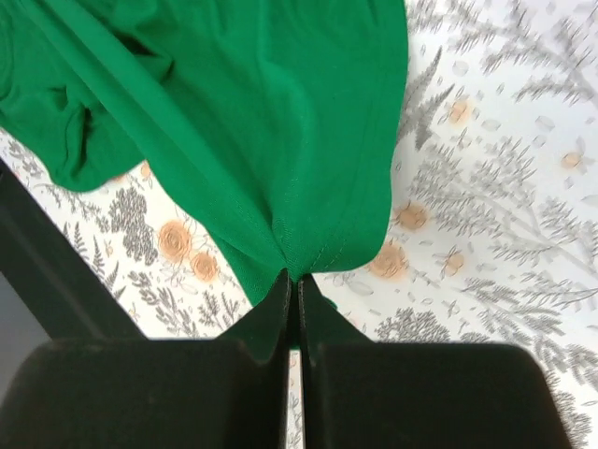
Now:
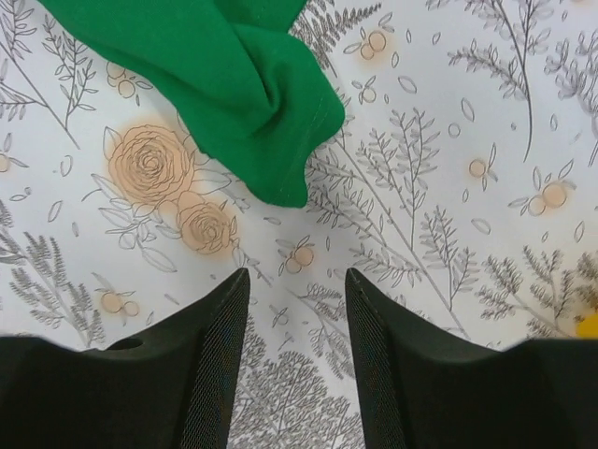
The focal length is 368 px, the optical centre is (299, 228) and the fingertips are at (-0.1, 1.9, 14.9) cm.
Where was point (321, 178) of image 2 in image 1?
[450, 205]
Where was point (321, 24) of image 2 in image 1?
[419, 112]
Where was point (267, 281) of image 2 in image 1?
[436, 284]
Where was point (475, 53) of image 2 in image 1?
[536, 84]
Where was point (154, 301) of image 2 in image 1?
[364, 316]
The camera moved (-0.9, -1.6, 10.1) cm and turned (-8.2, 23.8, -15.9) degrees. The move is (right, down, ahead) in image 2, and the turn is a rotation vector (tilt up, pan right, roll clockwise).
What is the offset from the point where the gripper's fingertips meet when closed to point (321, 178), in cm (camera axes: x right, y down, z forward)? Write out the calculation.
Same point in image 1: (450, 205)
Lens distortion: small, but there's too little parallax to triangulate reliably
Depth ≈ 18.3 cm
Right of the camera = (x − centre x) × depth ÷ focal length = (321 − 299) × 18.3 ÷ 368 = 1.1 cm
Down from the camera = (y − centre y) × depth ÷ focal length = (178 − 228) × 18.3 ÷ 368 = -2.5 cm
From the fingertips = (right, down, depth) − fingertips = (1.1, -2.5, 18.3) − (-0.1, 1.9, 14.9) = (1.2, -4.4, 3.4) cm
If I closed now, would that point be between the fingertips? no
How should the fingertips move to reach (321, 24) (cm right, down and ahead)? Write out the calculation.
Same point in image 1: (419, 112)
Lens distortion: small
With the camera's turn undone = (419, 112) rotated by (8.2, -23.8, 15.9) degrees = (300, 77)
Parallax in y = 77 − 24 = 53 px
Pixels from centre = 77 − 228 = -151 px
Depth = (focal length × move down − pixels from centre × move ahead) ÷ parallax = (368 × (-1.6) − (-151) × 10.1) ÷ 53 = (-588.8 − (-1525.1)) ÷ 53 = 936.3 ÷ 53 = 17.7 cm
Right of the camera = (x − centre x) × depth ÷ focal length = (321 − 299) × 17.7 ÷ 368 = 1.1 cm
Down from the camera = (y − centre y) × depth ÷ focal length = (24 − 228) × 17.7 ÷ 368 = -9.8 cm
From the fingertips = (right, down, depth) − fingertips = (1.1, -9.8, 17.7) − (-0.1, 1.9, 14.9) = (1.2, -11.7, 2.8) cm
If I closed now, would that point be between the fingertips? no
